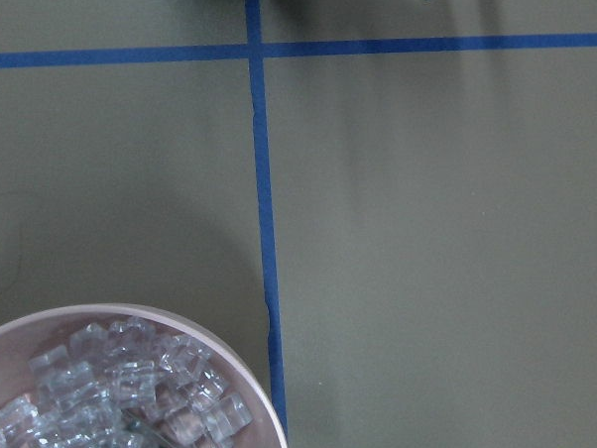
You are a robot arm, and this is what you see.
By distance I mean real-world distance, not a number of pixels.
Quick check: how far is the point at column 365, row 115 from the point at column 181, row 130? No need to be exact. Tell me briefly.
Looks like 132mm.
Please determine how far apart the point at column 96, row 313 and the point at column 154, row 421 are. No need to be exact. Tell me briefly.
My estimate is 89mm.
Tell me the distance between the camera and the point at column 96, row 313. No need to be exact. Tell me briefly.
261mm or so.
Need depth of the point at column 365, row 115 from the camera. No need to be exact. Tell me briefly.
Approximately 332mm.
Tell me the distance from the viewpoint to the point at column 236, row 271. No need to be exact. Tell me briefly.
About 331mm.
